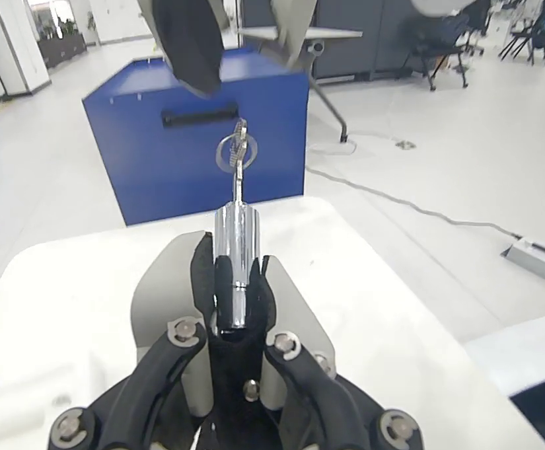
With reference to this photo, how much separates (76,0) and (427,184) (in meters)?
7.13

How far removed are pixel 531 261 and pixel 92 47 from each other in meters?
7.77

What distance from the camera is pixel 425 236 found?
157.9 cm

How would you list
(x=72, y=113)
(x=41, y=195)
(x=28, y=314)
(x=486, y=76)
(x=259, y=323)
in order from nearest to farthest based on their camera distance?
(x=259, y=323)
(x=28, y=314)
(x=41, y=195)
(x=72, y=113)
(x=486, y=76)

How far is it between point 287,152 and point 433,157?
2030 mm

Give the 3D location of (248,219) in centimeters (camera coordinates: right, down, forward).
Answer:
(-1.0, -0.2, 12.9)

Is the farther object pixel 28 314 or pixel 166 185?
pixel 166 185

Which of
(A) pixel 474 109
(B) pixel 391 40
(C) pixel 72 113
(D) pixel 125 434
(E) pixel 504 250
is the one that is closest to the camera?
(D) pixel 125 434

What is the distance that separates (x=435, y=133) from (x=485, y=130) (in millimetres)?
413

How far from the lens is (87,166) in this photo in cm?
242.9

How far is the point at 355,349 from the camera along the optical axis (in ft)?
1.16

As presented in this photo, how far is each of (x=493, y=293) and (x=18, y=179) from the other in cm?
309.1

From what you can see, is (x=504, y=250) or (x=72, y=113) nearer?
(x=504, y=250)

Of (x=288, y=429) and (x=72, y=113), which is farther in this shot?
(x=72, y=113)

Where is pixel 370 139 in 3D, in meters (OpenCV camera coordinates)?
(0.776, -0.675, 2.684)

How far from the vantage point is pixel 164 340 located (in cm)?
8.0

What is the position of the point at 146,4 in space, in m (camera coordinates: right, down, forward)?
(-0.062, -0.109, 0.159)

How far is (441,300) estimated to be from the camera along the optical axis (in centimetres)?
122.6

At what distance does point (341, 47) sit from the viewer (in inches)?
156.43

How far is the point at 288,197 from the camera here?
72.2 centimetres

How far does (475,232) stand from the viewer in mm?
1596

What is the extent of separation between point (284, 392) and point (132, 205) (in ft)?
2.11

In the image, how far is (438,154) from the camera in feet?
7.85
